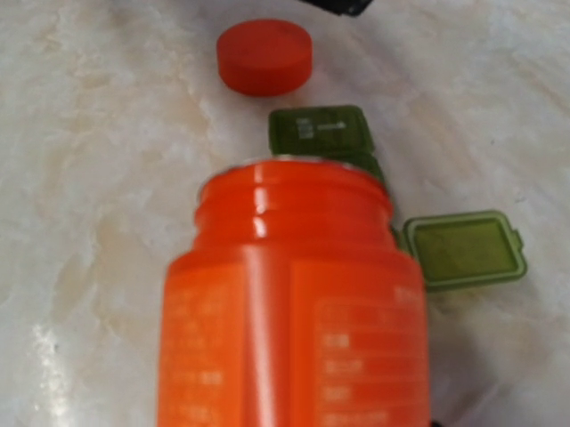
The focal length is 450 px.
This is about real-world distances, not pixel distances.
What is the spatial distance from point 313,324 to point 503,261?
0.11 meters

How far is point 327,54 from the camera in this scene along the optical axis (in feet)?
0.83

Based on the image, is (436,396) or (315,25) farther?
(315,25)

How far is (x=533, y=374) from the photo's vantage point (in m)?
0.14

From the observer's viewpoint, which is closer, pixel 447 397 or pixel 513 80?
pixel 447 397

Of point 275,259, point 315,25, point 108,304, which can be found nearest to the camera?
point 275,259

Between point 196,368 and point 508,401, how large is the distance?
0.12m

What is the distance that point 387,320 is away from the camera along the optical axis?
68mm

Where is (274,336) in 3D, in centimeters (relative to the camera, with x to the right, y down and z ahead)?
(-0.1, 1.7, 6.3)

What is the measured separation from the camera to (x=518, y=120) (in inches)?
8.68

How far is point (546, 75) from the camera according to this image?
0.806 ft

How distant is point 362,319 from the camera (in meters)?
0.07

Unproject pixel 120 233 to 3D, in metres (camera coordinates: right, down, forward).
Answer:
(-0.066, 0.008, 0.181)

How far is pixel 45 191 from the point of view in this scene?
7.71 inches

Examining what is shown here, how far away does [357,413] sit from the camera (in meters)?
0.06

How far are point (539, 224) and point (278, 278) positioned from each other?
160 millimetres

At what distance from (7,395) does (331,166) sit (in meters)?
0.14

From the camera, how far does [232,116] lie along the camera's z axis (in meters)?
0.22

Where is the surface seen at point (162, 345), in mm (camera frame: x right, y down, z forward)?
(-21, 24, 78)

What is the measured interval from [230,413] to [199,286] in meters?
0.02

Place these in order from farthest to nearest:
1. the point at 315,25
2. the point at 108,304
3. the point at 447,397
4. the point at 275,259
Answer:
the point at 315,25 → the point at 108,304 → the point at 447,397 → the point at 275,259

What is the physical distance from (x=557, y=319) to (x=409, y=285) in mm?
118

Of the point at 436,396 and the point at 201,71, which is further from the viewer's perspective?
the point at 201,71
